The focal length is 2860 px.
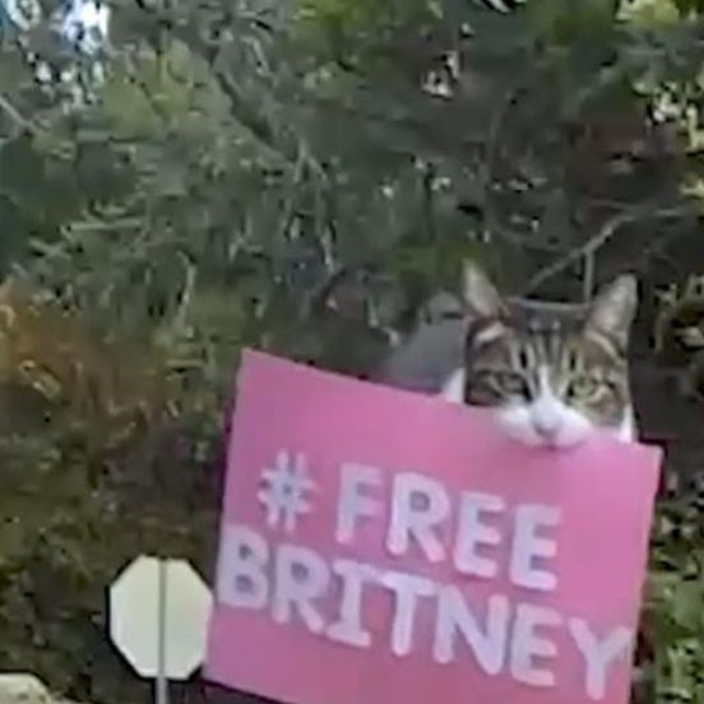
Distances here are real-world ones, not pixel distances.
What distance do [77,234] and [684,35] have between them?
1333 mm

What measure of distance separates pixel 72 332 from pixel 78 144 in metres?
0.35

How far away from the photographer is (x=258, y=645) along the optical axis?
335 centimetres

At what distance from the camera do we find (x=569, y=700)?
3096mm

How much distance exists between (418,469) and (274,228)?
1.53m

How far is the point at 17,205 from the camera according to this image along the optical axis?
564 centimetres

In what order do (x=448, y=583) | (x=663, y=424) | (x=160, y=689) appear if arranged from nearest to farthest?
(x=160, y=689) → (x=448, y=583) → (x=663, y=424)

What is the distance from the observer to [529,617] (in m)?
3.16

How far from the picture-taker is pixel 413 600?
3250 mm

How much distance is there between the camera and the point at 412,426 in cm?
330

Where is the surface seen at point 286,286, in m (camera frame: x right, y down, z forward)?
(-0.11, -0.11, 4.85)

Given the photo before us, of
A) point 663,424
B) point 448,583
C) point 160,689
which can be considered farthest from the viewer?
point 663,424

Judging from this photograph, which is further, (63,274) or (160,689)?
(63,274)

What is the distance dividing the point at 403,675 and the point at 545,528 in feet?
0.75

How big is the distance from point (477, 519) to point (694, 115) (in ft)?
4.66

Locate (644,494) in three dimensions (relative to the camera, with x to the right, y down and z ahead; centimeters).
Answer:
(33, 16, 324)

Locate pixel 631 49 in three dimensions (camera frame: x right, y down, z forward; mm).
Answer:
(435, -470, 4430)

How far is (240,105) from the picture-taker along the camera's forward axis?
4.87 metres

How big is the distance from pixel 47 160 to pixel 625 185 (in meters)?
1.22

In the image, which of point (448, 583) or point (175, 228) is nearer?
point (448, 583)

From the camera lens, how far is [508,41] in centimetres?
459

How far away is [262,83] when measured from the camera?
15.8 feet

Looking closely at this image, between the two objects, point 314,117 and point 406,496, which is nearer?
point 406,496
